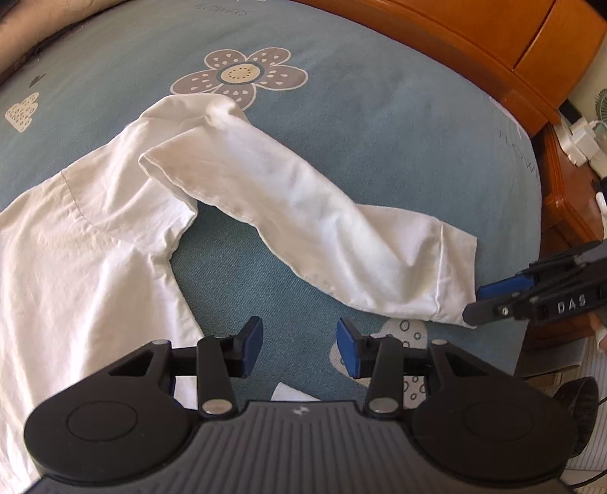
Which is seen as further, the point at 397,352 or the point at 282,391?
the point at 282,391

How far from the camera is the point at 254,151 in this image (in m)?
0.21

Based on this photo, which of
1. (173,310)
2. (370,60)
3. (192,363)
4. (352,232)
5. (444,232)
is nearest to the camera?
(192,363)

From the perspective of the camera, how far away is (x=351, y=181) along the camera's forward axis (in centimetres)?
24.5

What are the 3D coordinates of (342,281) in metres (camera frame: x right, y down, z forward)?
(0.029, 0.017, 0.200)

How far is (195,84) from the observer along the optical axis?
274mm

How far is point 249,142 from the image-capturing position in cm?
20.9

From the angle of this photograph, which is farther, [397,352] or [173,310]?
[173,310]

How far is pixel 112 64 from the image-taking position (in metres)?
0.28

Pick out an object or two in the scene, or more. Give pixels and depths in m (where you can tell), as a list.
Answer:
- wooden drawers (550, 42)
- bed (379, 125): 0.279 m

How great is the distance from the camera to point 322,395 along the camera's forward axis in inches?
7.23

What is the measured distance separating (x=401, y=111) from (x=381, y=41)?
214 millimetres

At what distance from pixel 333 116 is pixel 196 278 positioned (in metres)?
0.21

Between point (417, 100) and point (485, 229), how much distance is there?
0.19 metres

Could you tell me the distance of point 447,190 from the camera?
0.26m

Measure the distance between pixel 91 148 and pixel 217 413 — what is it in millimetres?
302

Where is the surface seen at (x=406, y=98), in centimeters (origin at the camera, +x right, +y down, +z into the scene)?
(13.8, -20.5, 30.8)

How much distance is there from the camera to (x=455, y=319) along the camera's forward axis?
203mm
